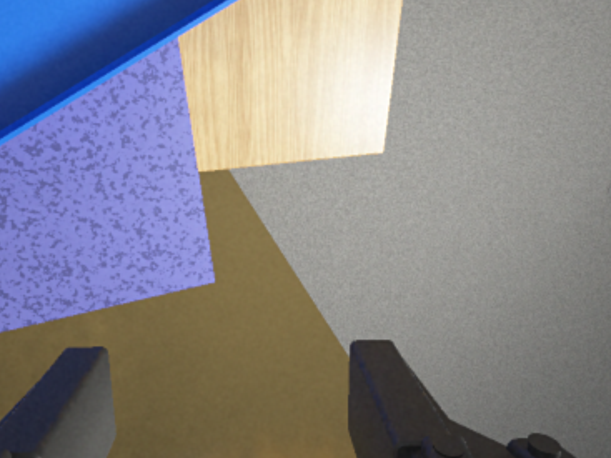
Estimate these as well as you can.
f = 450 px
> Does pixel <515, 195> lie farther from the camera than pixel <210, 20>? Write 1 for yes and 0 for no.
1
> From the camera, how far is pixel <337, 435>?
1.6 ft
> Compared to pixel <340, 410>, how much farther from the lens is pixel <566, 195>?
4.6 ft
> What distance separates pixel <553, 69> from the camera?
5.2 ft
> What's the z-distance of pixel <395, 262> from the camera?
5.7 ft
